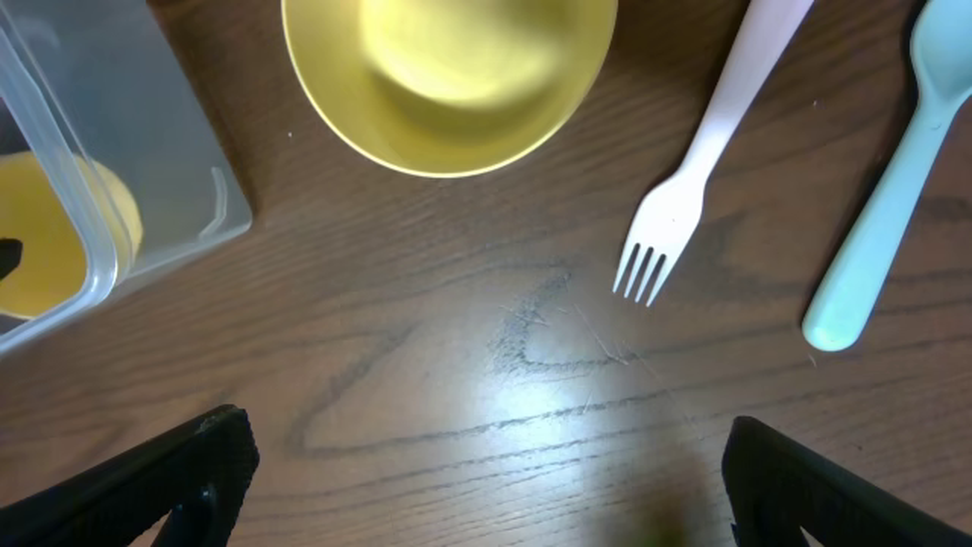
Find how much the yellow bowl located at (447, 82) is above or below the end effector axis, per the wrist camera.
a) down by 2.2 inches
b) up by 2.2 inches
b
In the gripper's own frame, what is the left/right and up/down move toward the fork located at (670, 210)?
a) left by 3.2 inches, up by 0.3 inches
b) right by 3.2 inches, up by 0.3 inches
b
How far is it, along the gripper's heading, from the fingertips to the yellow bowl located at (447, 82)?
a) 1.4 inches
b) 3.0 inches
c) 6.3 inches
c
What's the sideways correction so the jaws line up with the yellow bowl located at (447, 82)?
Left by 0.6 inches
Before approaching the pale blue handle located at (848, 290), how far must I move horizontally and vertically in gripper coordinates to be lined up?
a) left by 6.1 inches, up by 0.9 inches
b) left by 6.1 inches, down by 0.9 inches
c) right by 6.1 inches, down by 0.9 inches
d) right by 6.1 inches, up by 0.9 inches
c
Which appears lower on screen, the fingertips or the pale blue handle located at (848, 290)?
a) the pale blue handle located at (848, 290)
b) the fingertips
b
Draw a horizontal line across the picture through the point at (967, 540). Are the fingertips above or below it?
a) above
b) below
a
